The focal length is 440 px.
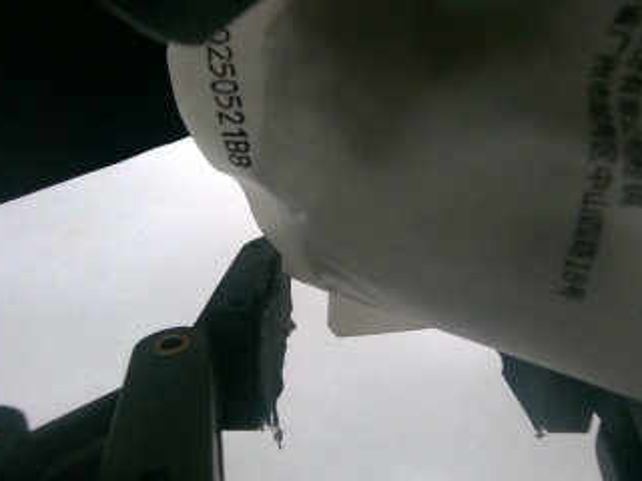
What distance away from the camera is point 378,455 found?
188 mm

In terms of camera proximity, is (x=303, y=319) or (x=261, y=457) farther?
(x=303, y=319)

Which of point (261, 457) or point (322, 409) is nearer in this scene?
point (261, 457)

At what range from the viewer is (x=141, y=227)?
13.74 inches

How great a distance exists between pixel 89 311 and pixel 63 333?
0.020 m

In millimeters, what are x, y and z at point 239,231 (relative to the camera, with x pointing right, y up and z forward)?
(-64, 7, 353)

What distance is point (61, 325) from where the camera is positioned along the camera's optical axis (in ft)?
0.812

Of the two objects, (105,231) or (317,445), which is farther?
(105,231)

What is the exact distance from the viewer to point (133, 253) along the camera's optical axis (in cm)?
31.6

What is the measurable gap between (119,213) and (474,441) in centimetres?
31.1

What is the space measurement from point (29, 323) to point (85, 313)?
0.027 m

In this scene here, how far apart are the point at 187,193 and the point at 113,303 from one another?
16.4 cm

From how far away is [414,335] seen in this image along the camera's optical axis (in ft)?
0.847

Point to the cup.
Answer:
[526,171]

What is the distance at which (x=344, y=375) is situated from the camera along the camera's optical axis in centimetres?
22.7

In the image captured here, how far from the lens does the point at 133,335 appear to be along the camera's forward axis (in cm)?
24.3

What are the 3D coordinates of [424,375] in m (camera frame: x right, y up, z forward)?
(0.056, -0.073, 0.230)

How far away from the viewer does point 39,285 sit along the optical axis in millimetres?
276
